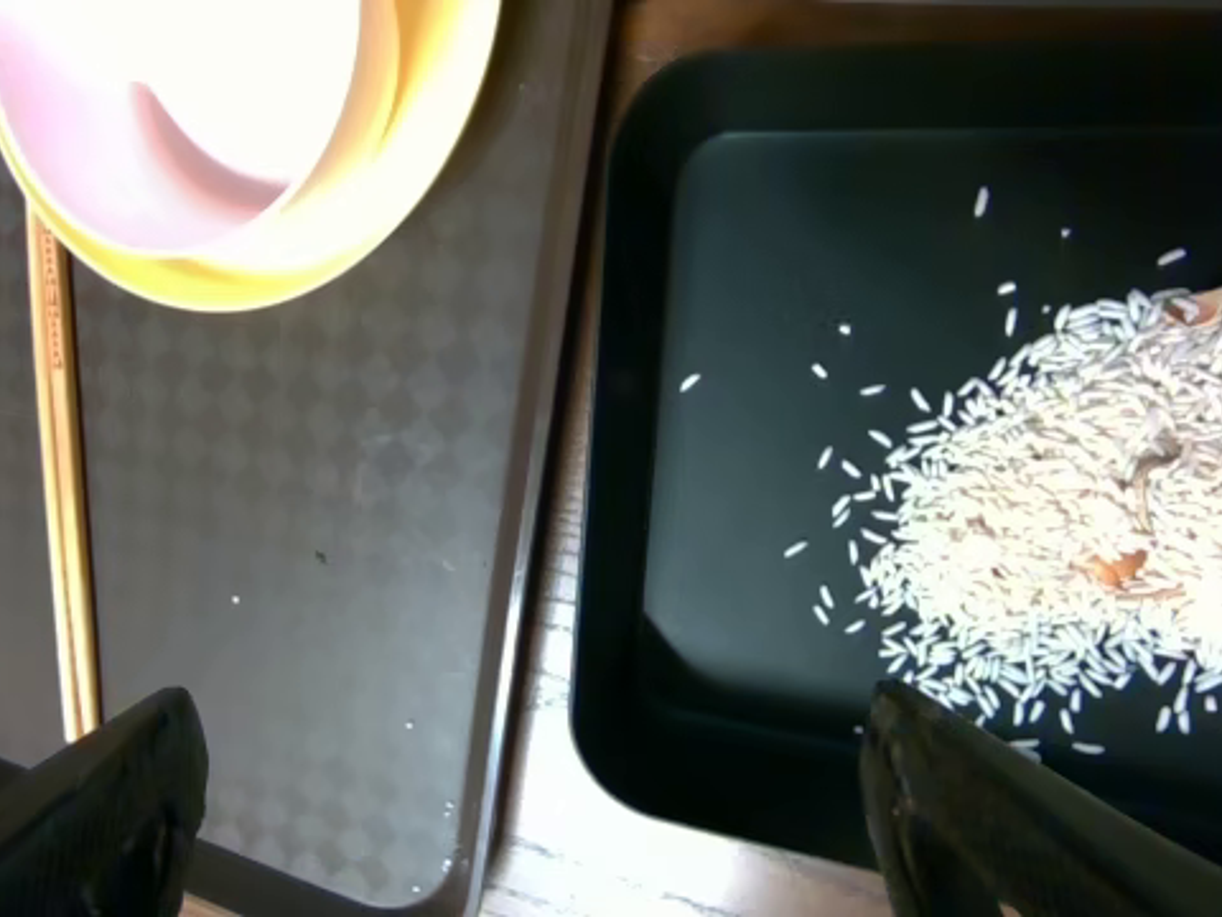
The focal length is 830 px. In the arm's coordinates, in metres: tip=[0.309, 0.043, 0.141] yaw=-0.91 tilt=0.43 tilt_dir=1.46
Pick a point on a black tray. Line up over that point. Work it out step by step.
Black tray: pixel (731, 383)
Where the gripper would land: (683, 509)
Gap right in the image ≈ 0.013 m
Gap up in the image ≈ 0.036 m
Image right, in the arm's axes = (cos(yaw), sin(yaw)) = (cos(-0.91), sin(-0.91)) = (0.614, -0.790)
Image up, in the arm's axes = (-sin(yaw), cos(yaw)) = (0.790, 0.614)
Move = gap right × image right + gap up × image up = 0.013 × (0.614, -0.790) + 0.036 × (0.790, 0.614) = (0.036, 0.012) m
Goal = tip + move = (0.309, 0.043) + (0.036, 0.012) = (0.345, 0.055) m
Distance to move = √(0.036² + 0.012²) = 0.038 m
Lined up before the move (within 0.02 m)? 0.038 ≥ 0.02, so no
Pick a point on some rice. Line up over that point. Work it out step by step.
Rice: pixel (1098, 551)
Where the gripper would land: (683, 509)
Gap right in the image ≈ 0.102 m
Gap up in the image ≈ -0.003 m
Image right, in the arm's axes = (cos(yaw), sin(yaw)) = (cos(-0.91), sin(-0.91)) = (0.614, -0.790)
Image up, in the arm's axes = (-sin(yaw), cos(yaw)) = (0.790, 0.614)
Move = gap right × image right + gap up × image up = 0.102 × (0.614, -0.790) + (-0.003) × (0.790, 0.614) = (0.060, -0.082) m
Goal = tip + move = (0.309, 0.043) + (0.060, -0.082) = (0.369, -0.039) m
Distance to move = √(0.060² + (-0.082)²) = 0.102 m
Lined up before the move (within 0.02 m)? 0.102 ≥ 0.02, so no
